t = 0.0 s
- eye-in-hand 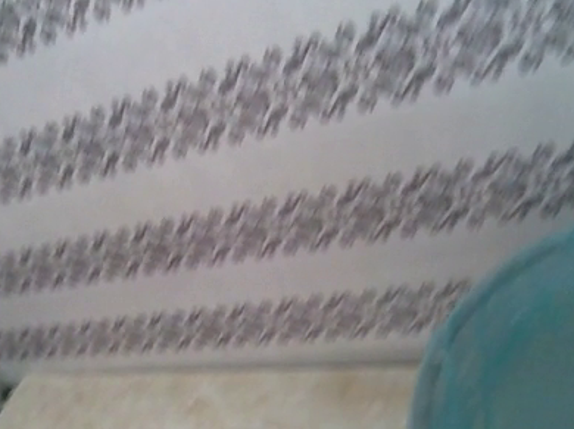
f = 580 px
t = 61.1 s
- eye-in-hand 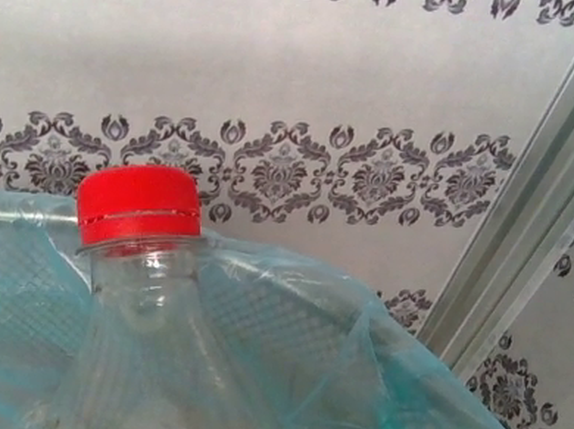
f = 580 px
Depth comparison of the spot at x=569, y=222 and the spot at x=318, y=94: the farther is the spot at x=569, y=222.
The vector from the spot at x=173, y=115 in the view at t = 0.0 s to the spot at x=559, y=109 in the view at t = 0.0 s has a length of 31 centimetres.
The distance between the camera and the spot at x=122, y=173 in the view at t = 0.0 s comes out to 57 centimetres.
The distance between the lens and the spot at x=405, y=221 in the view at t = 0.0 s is 54 centimetres.
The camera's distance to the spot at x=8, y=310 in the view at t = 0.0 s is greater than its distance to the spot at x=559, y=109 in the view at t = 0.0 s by 33 centimetres.
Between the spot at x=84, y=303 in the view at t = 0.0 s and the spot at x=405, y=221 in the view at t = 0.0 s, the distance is 43 centimetres.
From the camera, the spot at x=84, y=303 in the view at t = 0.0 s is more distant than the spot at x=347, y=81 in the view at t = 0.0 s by 26 centimetres.
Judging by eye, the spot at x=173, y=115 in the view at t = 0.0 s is 52 centimetres from the camera.
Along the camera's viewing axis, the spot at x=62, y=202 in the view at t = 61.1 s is 16 centimetres out.
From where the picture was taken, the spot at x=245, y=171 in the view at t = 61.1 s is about 32 centimetres away.
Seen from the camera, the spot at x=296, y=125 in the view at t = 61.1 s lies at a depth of 31 centimetres.
